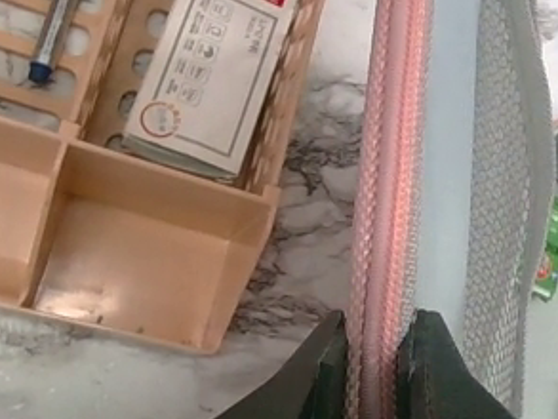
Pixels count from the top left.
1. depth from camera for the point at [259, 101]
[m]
Approximately 0.369 m.
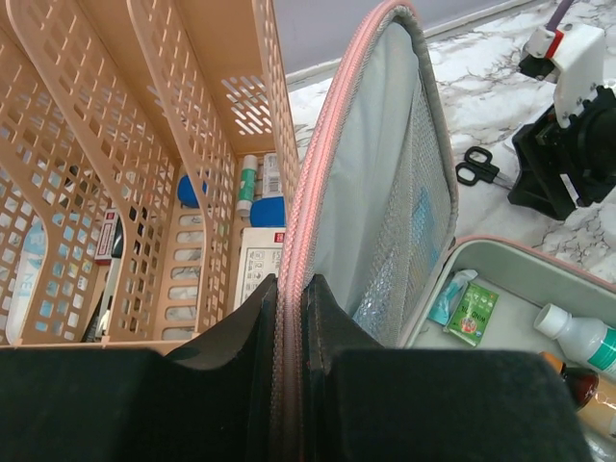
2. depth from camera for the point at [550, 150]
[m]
Approximately 0.334 m.
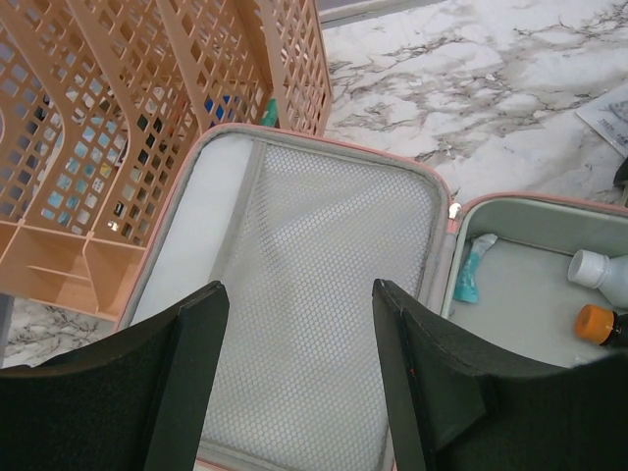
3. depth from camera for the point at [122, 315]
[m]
Approximately 0.293 m.
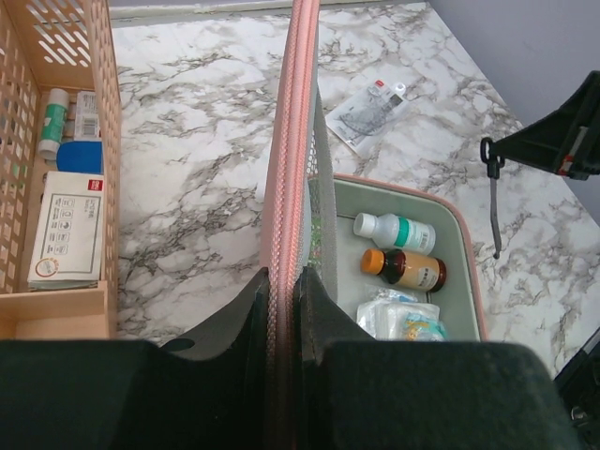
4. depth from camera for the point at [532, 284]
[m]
Approximately 0.567 m.
